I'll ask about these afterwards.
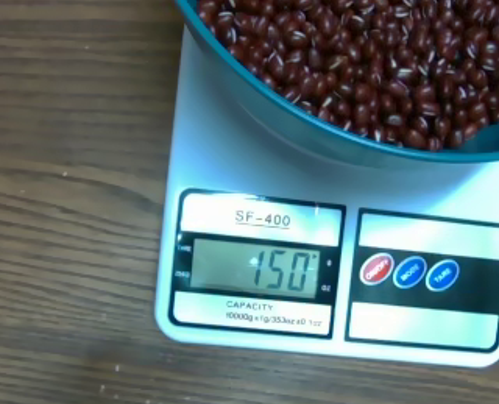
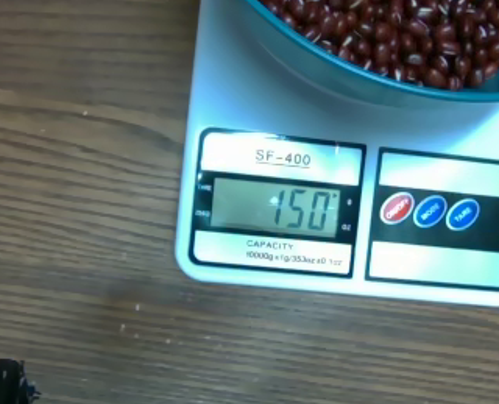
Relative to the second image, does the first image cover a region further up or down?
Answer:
Up.
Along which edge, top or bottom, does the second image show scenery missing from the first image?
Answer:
Bottom.
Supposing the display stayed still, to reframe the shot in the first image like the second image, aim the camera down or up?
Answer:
Down.
